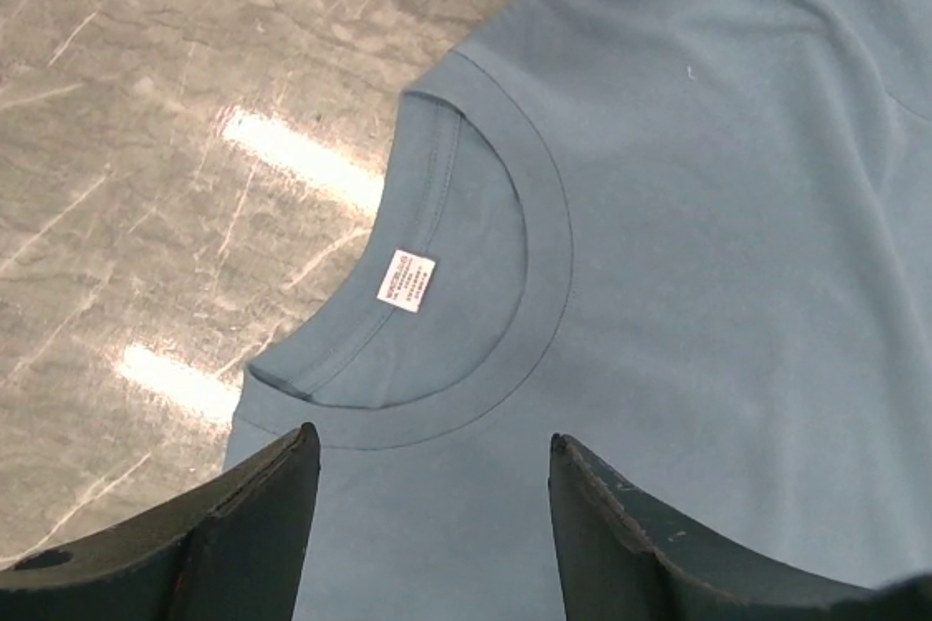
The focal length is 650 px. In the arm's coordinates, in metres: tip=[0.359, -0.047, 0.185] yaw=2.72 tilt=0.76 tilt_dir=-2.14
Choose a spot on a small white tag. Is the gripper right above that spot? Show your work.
Small white tag: pixel (403, 288)
Spot straight below the gripper: (397, 359)
Error right in the image: about 0.002 m
Error up in the image: about 0.035 m
Image right, in the arm's axes = (cos(yaw), sin(yaw)) = (cos(2.72), sin(2.72)) = (-0.912, 0.409)
Image up, in the arm's axes = (-sin(yaw), cos(yaw)) = (-0.409, -0.912)
Move = error right * image right + error up * image up = 0.002 * (-0.912, 0.409) + 0.035 * (-0.409, -0.912) = (-0.016, -0.031) m
Target = tip + move = (0.359, -0.047) + (-0.016, -0.031) = (0.343, -0.078) m
Length of the move = sqrt((-0.016)^2 + (-0.031)^2) = 0.035 m
Lined up (within 0.02 m)? 0.035 >= 0.02, so no
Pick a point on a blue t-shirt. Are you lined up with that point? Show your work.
Blue t-shirt: pixel (694, 189)
Spot straight below the gripper: (397, 359)
Error right in the image: about 0.146 m
Error up in the image: about 0.085 m
Image right, in the arm's axes = (cos(yaw), sin(yaw)) = (cos(2.72), sin(2.72)) = (-0.912, 0.409)
Image up, in the arm's axes = (-sin(yaw), cos(yaw)) = (-0.409, -0.912)
Move = error right * image right + error up * image up = 0.146 * (-0.912, 0.409) + 0.085 * (-0.409, -0.912) = (-0.168, -0.018) m
Target = tip + move = (0.359, -0.047) + (-0.168, -0.018) = (0.191, -0.065) m
Length of the move = sqrt((-0.168)^2 + (-0.018)^2) = 0.169 m
Lined up (within 0.02 m)? 0.169 >= 0.02, so no
